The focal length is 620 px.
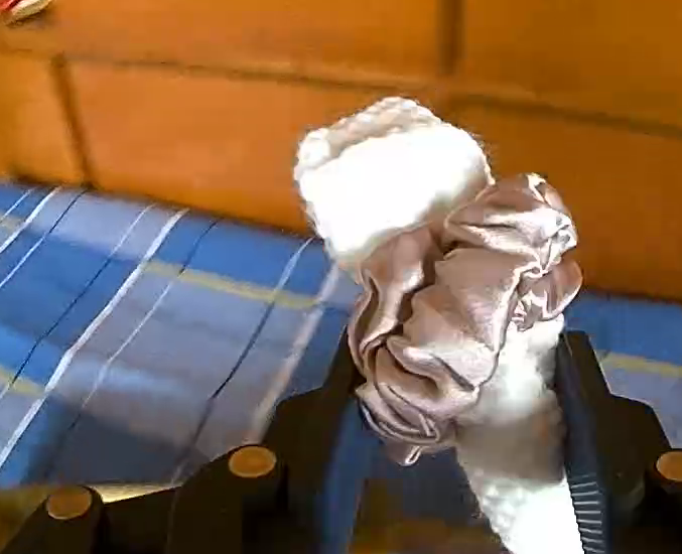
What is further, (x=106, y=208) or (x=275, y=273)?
(x=106, y=208)

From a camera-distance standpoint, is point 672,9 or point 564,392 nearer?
point 564,392

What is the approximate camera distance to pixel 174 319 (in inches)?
19.04

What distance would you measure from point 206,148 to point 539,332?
0.480m

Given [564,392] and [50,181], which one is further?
[50,181]

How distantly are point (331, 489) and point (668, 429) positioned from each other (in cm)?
36.2

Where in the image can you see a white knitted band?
(393, 175)

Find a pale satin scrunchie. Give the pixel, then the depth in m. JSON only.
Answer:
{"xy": [463, 316], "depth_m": 0.095}

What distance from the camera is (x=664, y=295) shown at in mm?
466

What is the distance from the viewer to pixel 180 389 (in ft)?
1.421

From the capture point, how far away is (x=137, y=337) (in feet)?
1.547

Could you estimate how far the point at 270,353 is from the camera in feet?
1.486

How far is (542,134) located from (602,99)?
5.2 centimetres

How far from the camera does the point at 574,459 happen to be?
0.094 meters

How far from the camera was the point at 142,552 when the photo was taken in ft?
0.241

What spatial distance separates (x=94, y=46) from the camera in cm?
51.6

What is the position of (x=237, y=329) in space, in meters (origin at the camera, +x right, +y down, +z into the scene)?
(-0.080, 0.041, 0.472)

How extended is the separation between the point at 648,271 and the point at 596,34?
0.206m

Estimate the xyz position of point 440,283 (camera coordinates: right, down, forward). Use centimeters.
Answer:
(1.6, 0.1, 9.8)
